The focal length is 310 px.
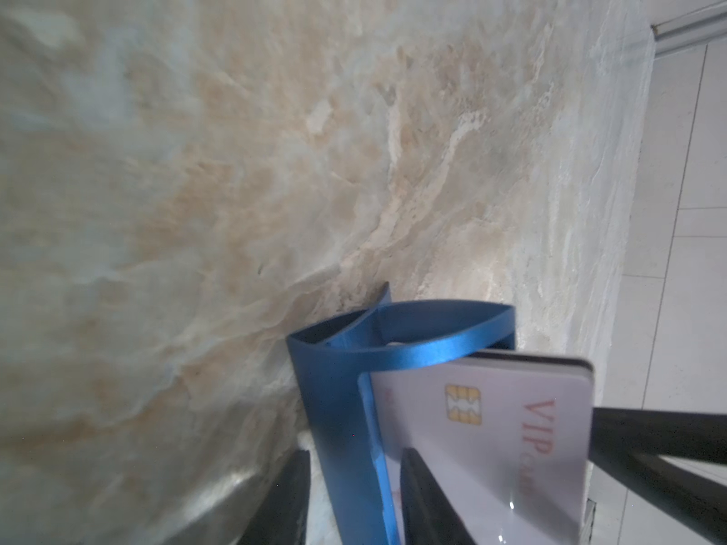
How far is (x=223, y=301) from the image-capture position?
0.071m

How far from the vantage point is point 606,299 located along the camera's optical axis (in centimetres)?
40.2

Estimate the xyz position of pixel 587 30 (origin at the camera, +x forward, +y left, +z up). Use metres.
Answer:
(0.233, -0.162, 0.164)

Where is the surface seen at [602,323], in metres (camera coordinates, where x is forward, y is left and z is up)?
(0.404, -0.314, -0.063)

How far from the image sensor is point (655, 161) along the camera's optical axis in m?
0.512

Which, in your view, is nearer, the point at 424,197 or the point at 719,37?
the point at 424,197

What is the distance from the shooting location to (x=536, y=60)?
0.586 feet

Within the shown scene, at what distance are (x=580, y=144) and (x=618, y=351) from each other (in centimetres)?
47.0

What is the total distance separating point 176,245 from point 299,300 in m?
0.033

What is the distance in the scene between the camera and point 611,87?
11.78 inches

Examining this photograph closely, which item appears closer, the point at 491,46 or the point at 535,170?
the point at 491,46

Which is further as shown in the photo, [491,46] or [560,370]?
[491,46]

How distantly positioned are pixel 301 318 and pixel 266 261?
0.018 meters

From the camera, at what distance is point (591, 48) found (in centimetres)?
24.4

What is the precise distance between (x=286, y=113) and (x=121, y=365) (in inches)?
2.53

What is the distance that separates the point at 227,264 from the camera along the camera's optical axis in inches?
2.79

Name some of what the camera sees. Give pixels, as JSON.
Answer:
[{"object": "small blue stand", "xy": [336, 414]}]

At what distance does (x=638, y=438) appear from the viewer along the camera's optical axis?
0.301ft
